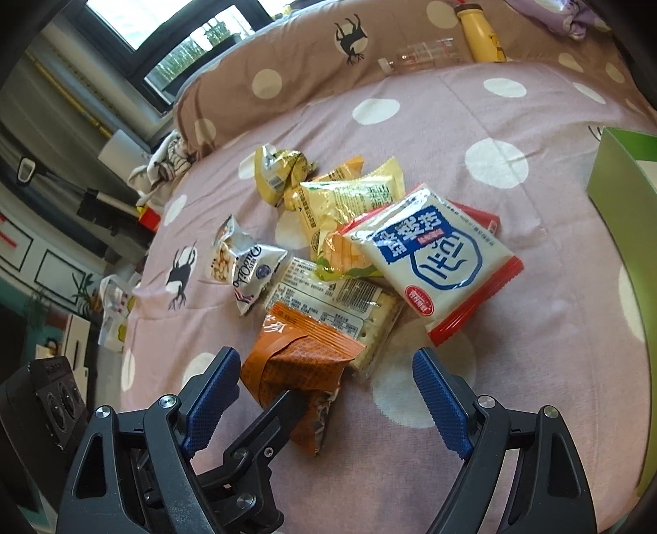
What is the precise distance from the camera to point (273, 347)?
0.408 ft

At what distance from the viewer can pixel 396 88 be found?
0.292 m

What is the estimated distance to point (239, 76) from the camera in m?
0.379

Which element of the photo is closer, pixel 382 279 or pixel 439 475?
pixel 439 475

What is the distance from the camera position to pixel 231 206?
1.034ft

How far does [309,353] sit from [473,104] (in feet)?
1.081

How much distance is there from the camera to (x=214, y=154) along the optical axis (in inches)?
17.78

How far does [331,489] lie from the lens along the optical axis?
12.3cm

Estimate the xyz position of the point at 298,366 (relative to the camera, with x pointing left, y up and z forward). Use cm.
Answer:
(1.4, -4.2, 11.9)

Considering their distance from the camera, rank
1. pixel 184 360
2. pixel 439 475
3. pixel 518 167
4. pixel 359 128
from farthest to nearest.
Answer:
pixel 359 128 > pixel 184 360 > pixel 518 167 > pixel 439 475

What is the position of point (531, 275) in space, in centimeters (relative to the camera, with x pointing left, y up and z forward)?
(-13.7, 0.4, 12.9)

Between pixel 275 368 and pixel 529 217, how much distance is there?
0.665 ft

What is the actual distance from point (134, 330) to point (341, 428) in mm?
338

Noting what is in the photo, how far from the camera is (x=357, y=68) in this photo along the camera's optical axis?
359mm

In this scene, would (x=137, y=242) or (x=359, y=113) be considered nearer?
(x=359, y=113)

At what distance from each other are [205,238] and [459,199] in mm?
302

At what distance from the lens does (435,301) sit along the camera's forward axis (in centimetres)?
11.6

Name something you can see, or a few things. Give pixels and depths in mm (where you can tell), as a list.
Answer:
- green box (616, 181)
- white-and-blue packet (435, 263): 125 mm
- cracker pack (329, 296): 176 mm
